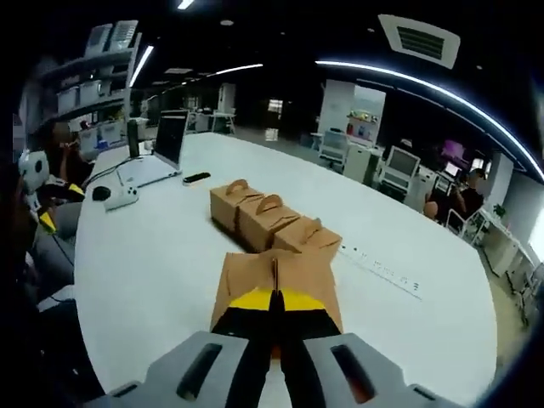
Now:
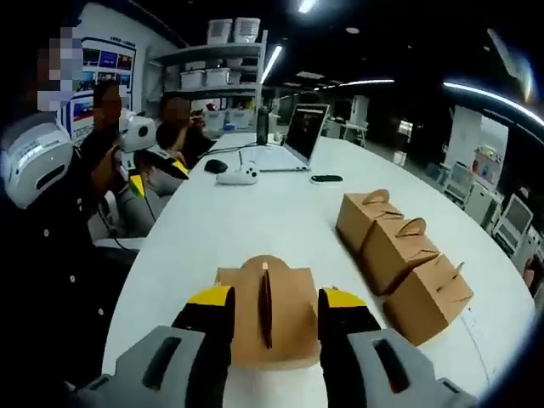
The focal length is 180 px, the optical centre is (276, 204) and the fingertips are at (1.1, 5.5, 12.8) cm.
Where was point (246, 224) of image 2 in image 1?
[142, 240]
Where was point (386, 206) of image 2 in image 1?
[247, 191]
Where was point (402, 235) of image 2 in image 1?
[261, 211]
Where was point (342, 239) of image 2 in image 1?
[219, 226]
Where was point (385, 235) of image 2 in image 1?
[247, 214]
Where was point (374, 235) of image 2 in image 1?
[240, 216]
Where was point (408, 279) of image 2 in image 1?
[275, 242]
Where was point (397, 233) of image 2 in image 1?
[256, 211]
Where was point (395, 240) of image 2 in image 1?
[256, 217]
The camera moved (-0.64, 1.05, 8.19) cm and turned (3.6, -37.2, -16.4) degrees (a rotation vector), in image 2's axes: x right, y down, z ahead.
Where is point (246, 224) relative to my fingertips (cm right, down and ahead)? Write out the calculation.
Match in image 1: (142, 240)
Lens distortion: too large to triangulate
Estimated depth ≈ 36.9 cm
Right of the camera ≈ -6.4 cm
Down from the camera ≈ 4.2 cm
Offset = (right, down, depth) − fingertips = (-6.4, 4.2, 36.9) − (1.1, 5.5, 12.8) = (-7.5, -1.3, 24.1) cm
Between the fingers? no
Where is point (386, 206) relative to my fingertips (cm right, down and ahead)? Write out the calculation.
Match in image 1: (247, 191)
Lens distortion: too large to triangulate
Estimated depth ≈ 29.5 cm
Right of the camera ≈ 20.8 cm
Down from the camera ≈ 0.4 cm
Offset = (right, down, depth) − fingertips = (20.8, 0.4, 29.5) − (1.1, 5.5, 12.8) = (19.7, -5.1, 16.7) cm
Between the fingers? no
